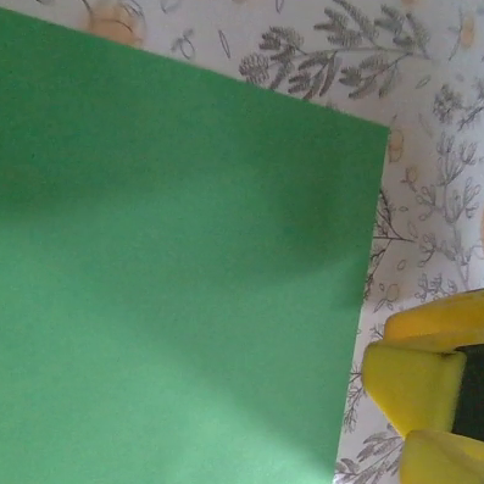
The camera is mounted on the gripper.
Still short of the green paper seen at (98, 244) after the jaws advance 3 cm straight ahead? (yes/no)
yes
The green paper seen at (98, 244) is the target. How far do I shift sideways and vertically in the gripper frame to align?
Move 27 mm left and 20 mm up.
